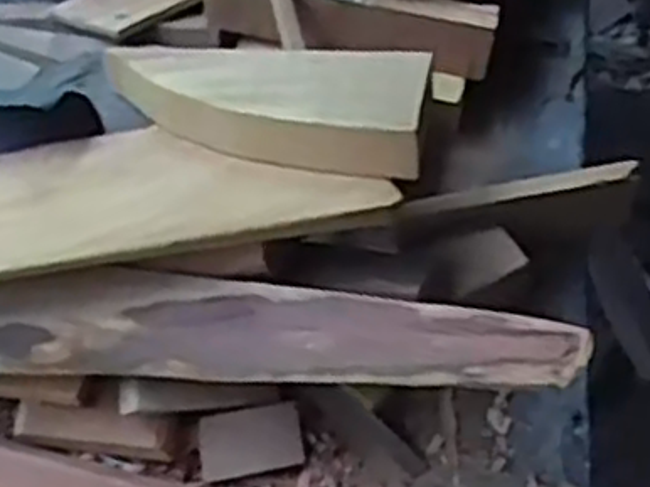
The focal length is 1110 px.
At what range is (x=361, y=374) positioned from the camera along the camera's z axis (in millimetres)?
667

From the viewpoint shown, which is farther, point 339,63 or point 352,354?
point 339,63

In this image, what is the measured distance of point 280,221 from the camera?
2.245ft

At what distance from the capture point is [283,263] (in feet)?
2.307

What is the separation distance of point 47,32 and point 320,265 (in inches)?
12.86

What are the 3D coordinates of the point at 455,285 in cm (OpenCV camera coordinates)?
(8.6, 2.8, 74.1)

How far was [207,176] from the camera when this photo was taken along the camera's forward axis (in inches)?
28.41

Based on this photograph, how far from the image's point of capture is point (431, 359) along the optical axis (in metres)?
0.661

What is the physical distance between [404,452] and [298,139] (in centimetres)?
21.9

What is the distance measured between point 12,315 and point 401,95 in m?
0.282

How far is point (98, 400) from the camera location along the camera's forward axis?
721mm

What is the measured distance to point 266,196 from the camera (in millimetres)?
701

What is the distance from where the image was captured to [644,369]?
1456 mm

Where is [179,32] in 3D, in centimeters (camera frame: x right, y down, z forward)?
(-11.7, -16.8, 88.4)

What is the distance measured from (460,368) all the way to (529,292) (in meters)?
0.191

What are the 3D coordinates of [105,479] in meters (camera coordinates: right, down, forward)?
(-0.139, 0.148, 0.696)

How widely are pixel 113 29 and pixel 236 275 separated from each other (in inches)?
10.95

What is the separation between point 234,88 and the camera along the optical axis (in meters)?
0.730

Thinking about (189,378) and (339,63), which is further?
(339,63)
